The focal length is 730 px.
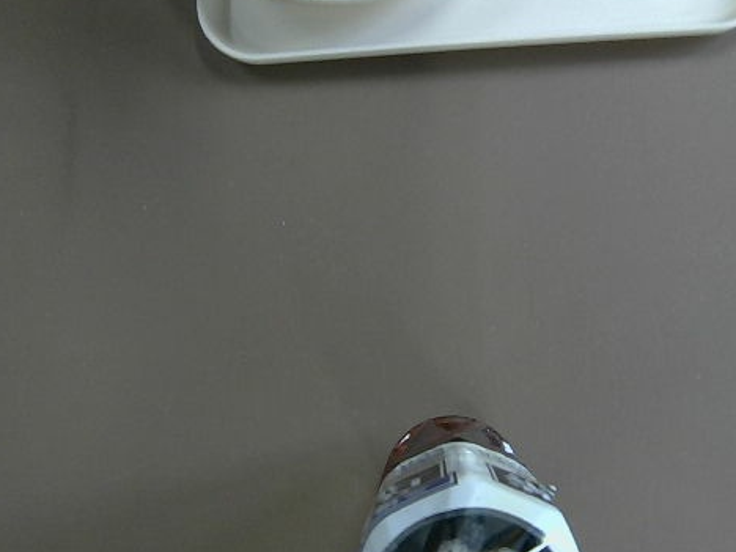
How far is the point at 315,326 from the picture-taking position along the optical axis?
0.38 m

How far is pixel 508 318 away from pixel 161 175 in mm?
203

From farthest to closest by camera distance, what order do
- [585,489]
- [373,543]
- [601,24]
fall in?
[601,24]
[585,489]
[373,543]

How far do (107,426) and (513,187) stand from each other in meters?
0.24

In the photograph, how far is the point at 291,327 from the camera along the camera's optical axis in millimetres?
382

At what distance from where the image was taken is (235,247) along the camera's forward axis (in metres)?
0.39

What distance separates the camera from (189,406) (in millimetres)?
384

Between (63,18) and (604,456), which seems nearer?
(604,456)

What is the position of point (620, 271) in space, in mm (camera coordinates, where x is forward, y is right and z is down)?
(362, 128, -2)

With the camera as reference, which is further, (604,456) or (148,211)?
(148,211)

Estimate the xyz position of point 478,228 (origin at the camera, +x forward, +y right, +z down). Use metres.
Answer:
(0.375, 0.058, -0.025)

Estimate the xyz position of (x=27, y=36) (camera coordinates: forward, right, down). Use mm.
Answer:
(426, -194, -137)

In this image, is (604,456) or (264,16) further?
(264,16)

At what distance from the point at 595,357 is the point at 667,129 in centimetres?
12.5

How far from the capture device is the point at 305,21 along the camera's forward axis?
0.40 metres

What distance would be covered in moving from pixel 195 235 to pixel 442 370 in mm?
150

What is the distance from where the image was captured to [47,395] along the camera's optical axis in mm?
395

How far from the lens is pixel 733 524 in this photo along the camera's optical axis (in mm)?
339

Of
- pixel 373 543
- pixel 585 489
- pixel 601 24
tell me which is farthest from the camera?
pixel 601 24

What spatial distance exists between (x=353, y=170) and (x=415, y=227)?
46 mm

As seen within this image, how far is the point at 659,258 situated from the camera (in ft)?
1.18

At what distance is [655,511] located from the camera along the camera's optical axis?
13.59 inches

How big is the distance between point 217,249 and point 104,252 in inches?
2.46
